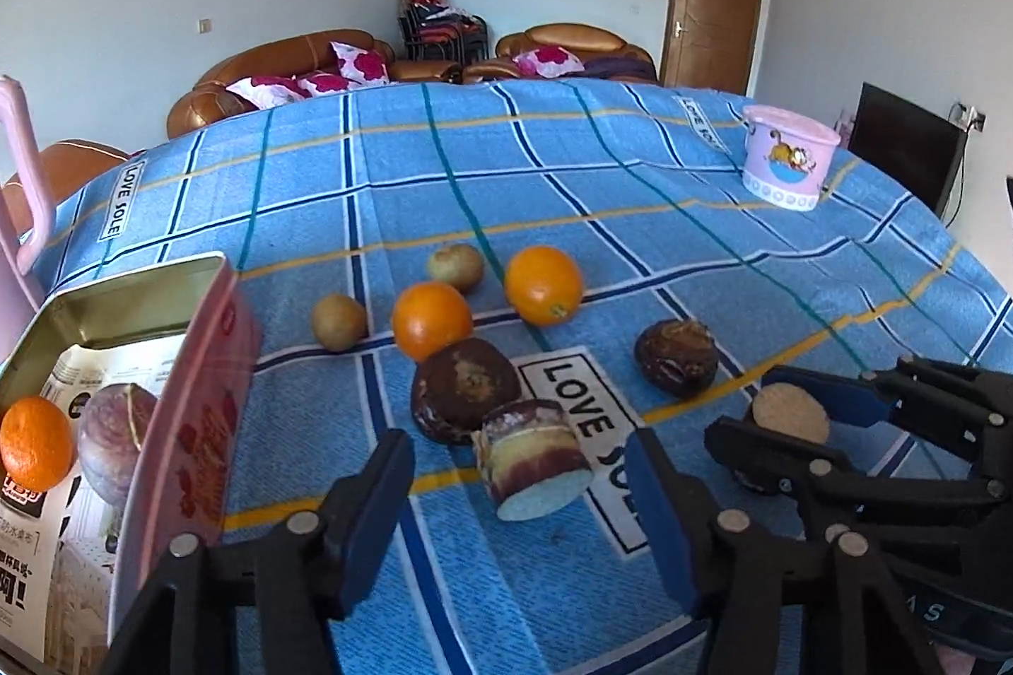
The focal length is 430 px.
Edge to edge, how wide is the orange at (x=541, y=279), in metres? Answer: 0.036 metres
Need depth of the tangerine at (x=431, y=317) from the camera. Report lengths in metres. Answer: 0.169 metres
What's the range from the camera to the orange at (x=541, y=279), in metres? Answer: 0.190 metres
